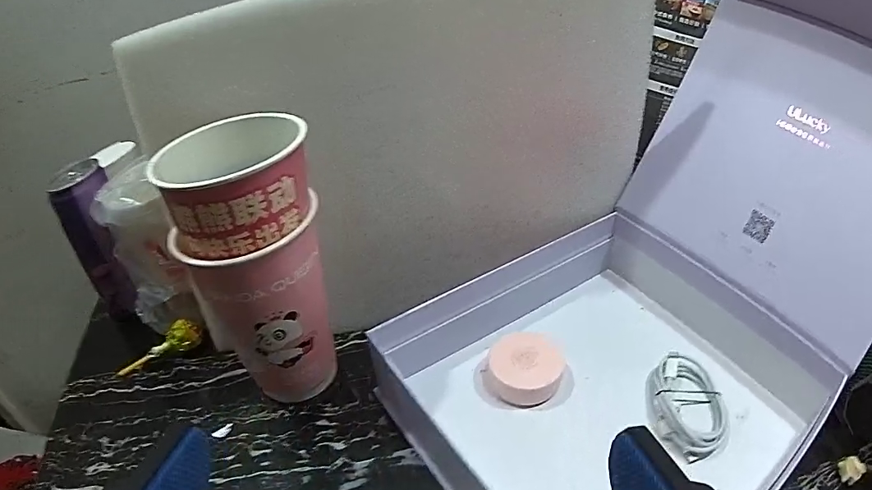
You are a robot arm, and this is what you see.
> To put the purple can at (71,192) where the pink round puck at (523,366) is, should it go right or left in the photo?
right
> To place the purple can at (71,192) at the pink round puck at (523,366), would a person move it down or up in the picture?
down
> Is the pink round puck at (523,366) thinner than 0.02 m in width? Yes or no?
no
